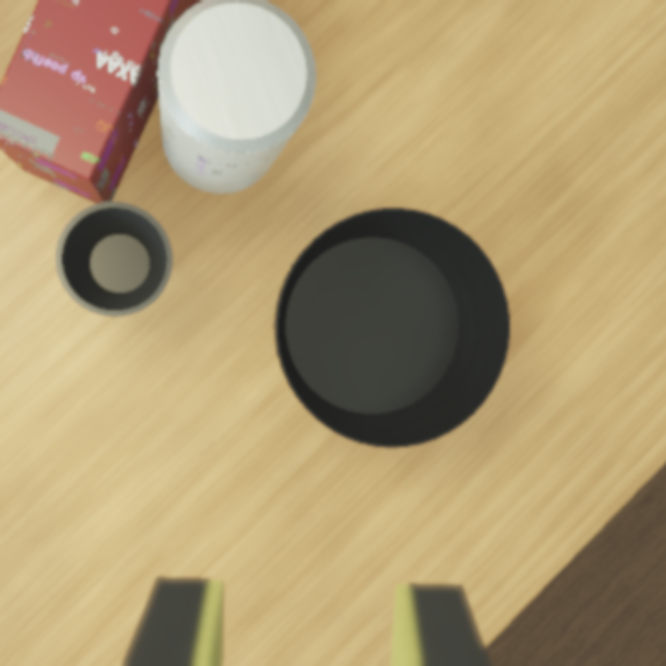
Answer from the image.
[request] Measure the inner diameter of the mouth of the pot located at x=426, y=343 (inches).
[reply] 4.0
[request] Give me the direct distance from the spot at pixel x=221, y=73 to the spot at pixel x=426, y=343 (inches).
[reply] 7.6
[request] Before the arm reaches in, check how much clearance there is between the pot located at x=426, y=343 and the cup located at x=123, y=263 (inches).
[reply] 1.8
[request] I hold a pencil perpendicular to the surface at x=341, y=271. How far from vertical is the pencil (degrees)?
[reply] 0
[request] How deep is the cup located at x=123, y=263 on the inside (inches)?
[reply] 1.7
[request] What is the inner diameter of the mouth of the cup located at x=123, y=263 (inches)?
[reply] 1.7
